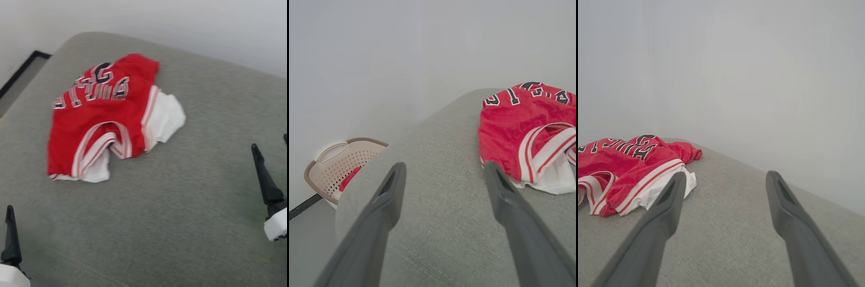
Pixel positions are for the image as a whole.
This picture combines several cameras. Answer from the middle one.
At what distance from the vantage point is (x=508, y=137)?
0.270 meters

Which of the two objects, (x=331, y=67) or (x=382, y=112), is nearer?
(x=331, y=67)

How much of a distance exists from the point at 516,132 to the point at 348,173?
670mm

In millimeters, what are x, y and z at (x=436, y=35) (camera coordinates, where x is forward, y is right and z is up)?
(700, 16, 391)

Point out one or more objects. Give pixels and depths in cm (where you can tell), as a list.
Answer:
- red cloth (348, 179)
- basket (332, 171): 72.4 cm

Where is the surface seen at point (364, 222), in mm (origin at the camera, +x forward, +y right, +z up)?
(69, -23, -27)

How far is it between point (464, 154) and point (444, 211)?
0.093m

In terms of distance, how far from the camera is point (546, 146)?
0.237 metres

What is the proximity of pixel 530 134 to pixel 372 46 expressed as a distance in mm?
617

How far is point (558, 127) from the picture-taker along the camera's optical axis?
262mm

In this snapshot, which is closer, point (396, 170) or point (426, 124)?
point (396, 170)

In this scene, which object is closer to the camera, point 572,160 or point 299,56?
point 572,160

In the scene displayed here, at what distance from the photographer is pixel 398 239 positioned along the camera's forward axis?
0.726 ft

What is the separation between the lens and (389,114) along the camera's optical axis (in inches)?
33.37

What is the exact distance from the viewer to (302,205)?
0.714 metres

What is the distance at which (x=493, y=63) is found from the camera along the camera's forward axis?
0.639m

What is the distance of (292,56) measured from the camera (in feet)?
1.707

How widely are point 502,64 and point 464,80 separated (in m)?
0.157
